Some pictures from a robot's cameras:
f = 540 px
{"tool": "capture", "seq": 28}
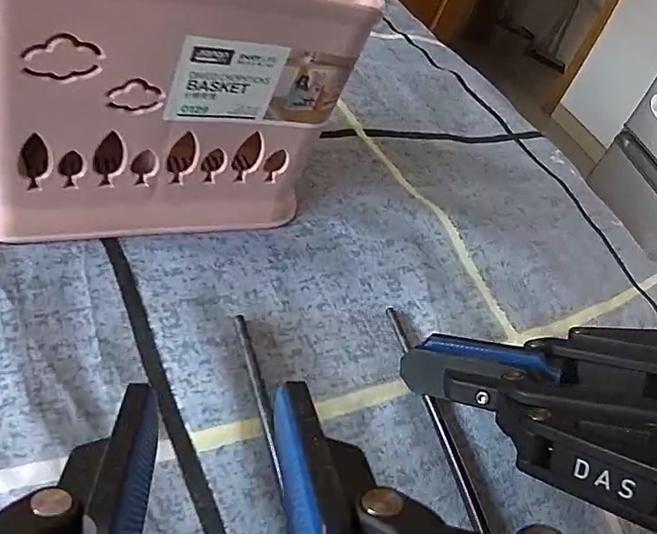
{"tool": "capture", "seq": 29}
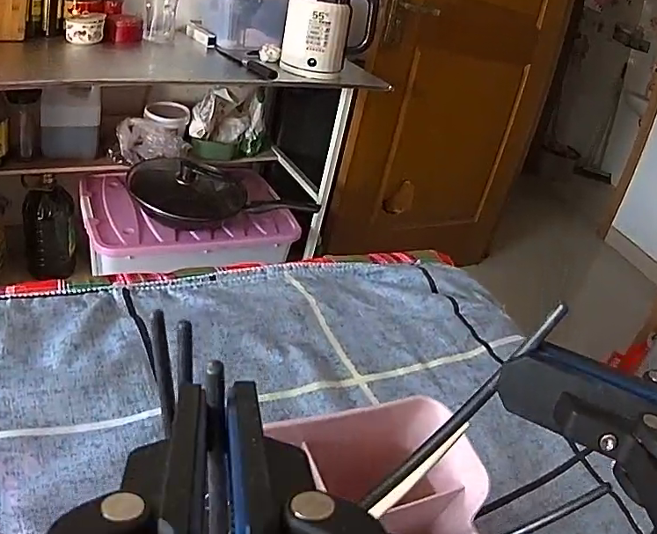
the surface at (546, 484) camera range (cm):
41.0
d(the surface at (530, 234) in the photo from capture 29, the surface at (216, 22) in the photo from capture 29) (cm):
187.5
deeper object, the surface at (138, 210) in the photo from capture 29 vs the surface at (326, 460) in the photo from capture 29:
surface at (138, 210) in the photo from capture 29
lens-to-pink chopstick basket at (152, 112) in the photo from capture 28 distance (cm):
17.2
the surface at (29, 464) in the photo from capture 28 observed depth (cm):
13.2
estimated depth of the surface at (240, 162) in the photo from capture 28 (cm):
21.3
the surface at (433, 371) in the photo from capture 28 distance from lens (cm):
20.1
